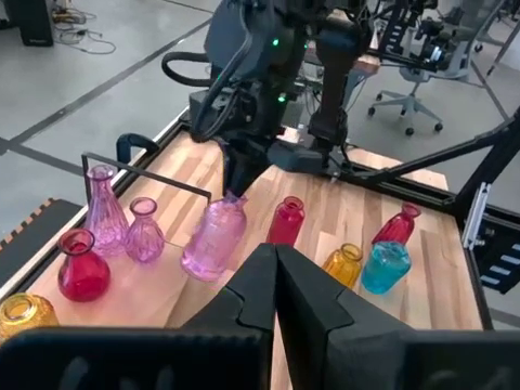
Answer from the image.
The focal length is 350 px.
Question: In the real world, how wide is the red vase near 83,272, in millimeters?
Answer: Roughly 56mm

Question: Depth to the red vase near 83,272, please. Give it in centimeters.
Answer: Roughly 45.8cm

